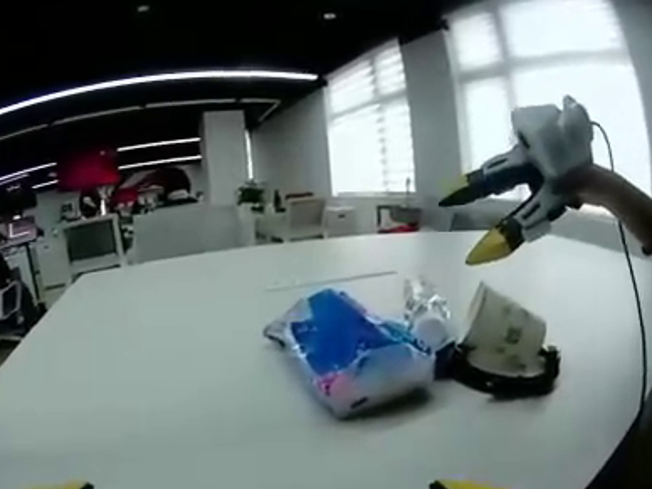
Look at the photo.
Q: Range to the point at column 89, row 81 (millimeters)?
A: 3191
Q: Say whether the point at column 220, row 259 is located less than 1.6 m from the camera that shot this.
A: Yep.
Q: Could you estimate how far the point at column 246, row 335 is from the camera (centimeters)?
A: 43.4
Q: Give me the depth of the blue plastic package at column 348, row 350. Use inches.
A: 11.2
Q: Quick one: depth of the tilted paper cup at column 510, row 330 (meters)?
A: 0.314
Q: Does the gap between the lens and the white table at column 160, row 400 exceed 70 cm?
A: Nope.
